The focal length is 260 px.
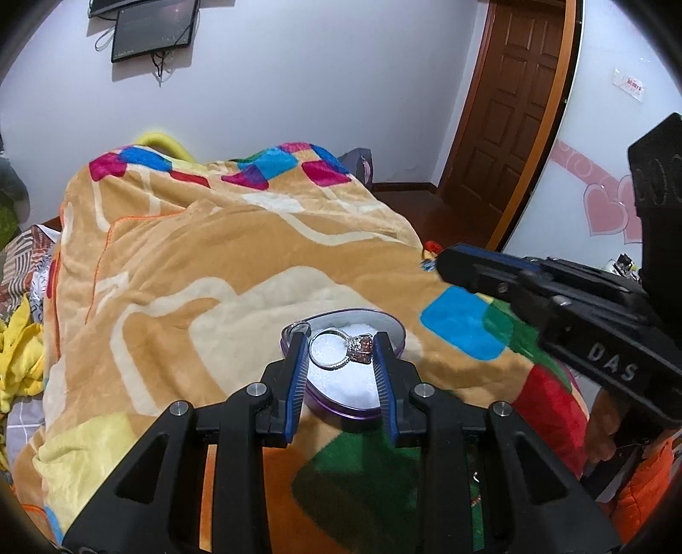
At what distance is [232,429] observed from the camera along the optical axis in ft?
0.190

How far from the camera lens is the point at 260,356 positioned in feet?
0.682

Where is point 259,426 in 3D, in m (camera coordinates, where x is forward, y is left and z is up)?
(0.065, 0.024, -0.045)

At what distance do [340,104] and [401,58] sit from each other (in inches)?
21.46

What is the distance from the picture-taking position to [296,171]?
64.4 centimetres

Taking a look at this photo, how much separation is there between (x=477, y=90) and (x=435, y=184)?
3.064 ft

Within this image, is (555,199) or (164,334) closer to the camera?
(164,334)

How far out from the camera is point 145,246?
0.978 feet

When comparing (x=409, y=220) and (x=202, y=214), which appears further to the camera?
(x=409, y=220)

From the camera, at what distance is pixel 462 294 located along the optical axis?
0.300m

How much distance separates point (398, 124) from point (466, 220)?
907 millimetres

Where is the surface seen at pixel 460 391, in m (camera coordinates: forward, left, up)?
(0.186, -0.099, -0.097)

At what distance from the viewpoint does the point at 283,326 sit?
23.7 cm

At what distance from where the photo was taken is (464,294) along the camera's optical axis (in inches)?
11.90

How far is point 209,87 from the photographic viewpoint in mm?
900

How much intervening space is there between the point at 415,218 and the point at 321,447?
174.7cm

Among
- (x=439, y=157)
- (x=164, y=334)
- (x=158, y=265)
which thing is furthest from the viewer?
(x=439, y=157)
